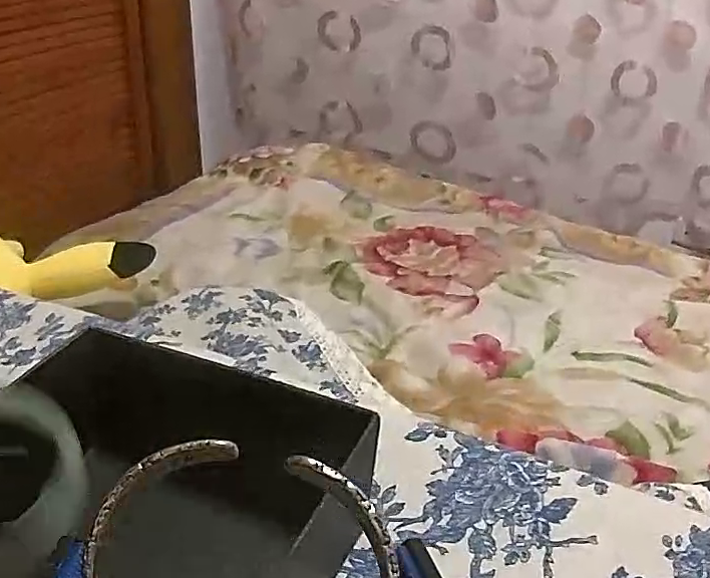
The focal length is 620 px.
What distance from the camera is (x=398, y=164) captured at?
84.47 inches

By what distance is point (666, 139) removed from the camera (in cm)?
175.6

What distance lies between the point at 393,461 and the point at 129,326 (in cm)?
55.2

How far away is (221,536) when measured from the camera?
0.216 metres

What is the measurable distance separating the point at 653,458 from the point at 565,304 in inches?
14.64

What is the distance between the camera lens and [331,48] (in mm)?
2048

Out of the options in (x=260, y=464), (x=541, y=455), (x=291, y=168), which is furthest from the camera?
(x=291, y=168)

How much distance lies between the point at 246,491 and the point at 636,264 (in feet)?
3.667

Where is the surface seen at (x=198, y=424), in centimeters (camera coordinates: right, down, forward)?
(-6.0, 5.2, 22.7)

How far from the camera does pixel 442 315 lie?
92.5 centimetres

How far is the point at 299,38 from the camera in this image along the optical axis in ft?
6.792

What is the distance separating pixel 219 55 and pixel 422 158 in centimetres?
84.8

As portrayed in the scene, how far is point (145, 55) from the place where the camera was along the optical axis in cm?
124.5

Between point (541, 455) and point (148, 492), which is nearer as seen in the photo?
point (148, 492)

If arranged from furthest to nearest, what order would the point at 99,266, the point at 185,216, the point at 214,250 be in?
the point at 185,216
the point at 214,250
the point at 99,266

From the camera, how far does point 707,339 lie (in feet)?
3.046

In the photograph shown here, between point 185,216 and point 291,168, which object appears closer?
point 185,216

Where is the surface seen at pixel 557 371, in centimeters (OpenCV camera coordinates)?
(28.1, 10.4, 81.9)

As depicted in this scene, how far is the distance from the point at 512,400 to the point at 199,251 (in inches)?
22.13

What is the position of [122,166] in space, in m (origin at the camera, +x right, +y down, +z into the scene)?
(-0.489, -0.280, 1.263)

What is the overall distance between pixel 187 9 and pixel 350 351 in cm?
164.8

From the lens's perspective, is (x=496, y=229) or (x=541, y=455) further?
(x=496, y=229)

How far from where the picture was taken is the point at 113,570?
0.197 m
